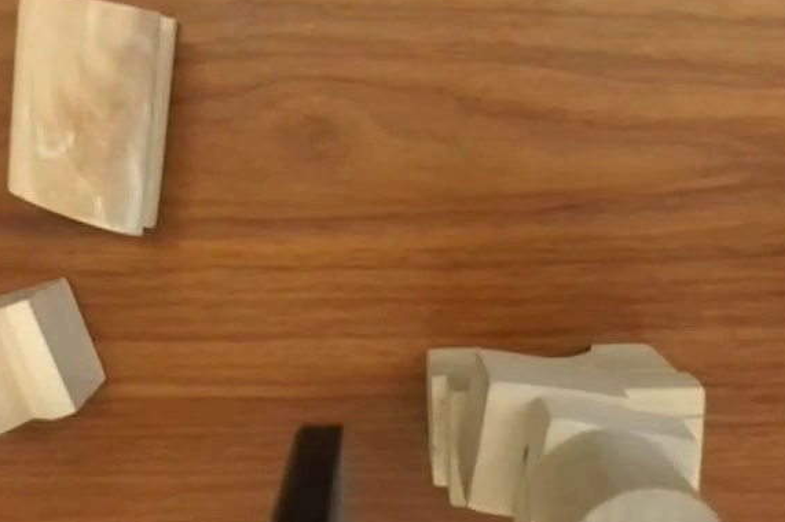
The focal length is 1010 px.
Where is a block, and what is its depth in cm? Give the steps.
Location: (90, 44)
Opposite edges: (77, 220), (99, 0)
Apparent size = sqrt((99 - 77)^2 + (220 - 0)^2) = 221 px
Physical size: about 5.0 cm
Depth = focal length * physical size / apparent size = 1010 * 5.0 / 221 = 22.9 cm
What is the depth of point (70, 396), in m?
0.252
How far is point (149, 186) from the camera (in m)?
0.255
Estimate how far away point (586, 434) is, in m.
0.192
